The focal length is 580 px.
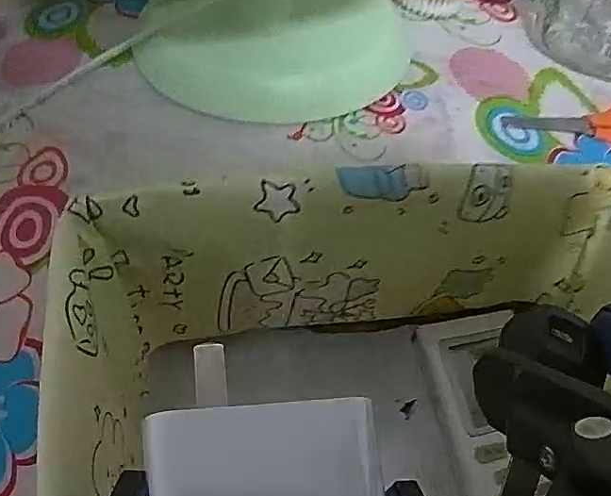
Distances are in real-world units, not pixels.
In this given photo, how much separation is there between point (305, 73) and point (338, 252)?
163mm

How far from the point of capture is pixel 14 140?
0.30 metres

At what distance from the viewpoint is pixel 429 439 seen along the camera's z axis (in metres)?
0.22

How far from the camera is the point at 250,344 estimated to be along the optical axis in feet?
0.77

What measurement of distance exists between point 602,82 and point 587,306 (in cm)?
24.8

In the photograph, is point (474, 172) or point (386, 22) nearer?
point (474, 172)

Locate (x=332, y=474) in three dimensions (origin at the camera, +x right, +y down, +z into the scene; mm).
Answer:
(5, 41, 100)

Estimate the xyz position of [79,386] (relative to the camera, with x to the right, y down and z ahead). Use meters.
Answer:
(-0.059, 0.035, 0.140)

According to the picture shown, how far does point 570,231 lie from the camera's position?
198 millimetres

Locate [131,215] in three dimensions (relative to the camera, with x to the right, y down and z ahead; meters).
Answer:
(-0.051, -0.010, 0.165)

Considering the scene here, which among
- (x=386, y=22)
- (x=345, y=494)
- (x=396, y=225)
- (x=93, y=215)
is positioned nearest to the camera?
(x=345, y=494)

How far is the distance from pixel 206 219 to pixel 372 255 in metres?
0.06

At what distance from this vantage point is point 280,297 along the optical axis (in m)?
0.20

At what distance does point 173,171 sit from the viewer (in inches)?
11.61

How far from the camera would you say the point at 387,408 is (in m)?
0.23

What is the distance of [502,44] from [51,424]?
37.8cm

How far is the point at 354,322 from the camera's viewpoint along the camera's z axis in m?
0.24

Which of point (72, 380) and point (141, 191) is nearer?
point (72, 380)

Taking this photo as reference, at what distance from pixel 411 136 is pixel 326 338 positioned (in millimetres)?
139

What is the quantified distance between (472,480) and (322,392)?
0.229ft

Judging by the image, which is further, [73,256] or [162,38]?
[162,38]

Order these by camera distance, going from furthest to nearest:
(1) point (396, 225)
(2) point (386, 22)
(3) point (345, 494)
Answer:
1. (2) point (386, 22)
2. (1) point (396, 225)
3. (3) point (345, 494)

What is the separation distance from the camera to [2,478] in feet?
0.67
